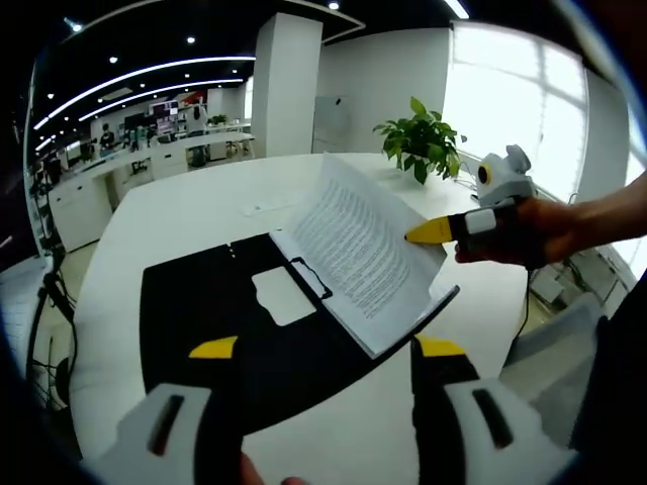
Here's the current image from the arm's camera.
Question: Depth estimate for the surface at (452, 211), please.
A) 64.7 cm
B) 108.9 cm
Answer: A

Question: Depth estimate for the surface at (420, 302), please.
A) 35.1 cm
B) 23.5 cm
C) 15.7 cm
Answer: B

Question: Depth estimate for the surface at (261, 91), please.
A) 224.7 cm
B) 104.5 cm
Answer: A

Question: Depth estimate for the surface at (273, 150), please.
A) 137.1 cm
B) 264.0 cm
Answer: B

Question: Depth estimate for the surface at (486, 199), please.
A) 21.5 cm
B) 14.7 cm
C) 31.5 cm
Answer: A

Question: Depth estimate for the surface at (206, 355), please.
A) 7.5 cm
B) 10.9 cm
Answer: A

